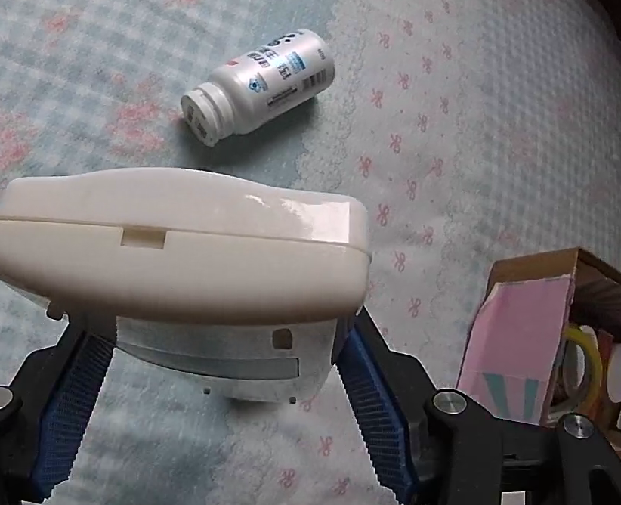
how much further is the white pill bottle seen at [260, 86] than the cream plastic case seen at [177, 245] from the cam
[A] 213 mm [B] 86 mm [C] 55 mm [D] 135 mm
Answer: A
depth from camera for the open cardboard box seen at [520, 336]
[A] 354 mm [B] 229 mm
Answer: A
Let me know the depth of point [451, 125].
[A] 625 mm [B] 176 mm [C] 409 mm [D] 268 mm
Answer: C
Given point [3, 66] and point [554, 243], return the one closer to the camera.
[A] point [3, 66] [B] point [554, 243]
Answer: A
Which is the closer of the two, point [27, 227] or point [606, 60]?
[A] point [606, 60] [B] point [27, 227]
Answer: B
How far from the camera would you say point [474, 389] is?
[A] 145 mm [B] 235 mm [C] 381 mm [D] 89 mm
Answer: C
Where along the depth axis is point [230, 209], counting from the camera?
[A] 74 mm [B] 16 mm [C] 7 mm [D] 34 mm
Answer: A
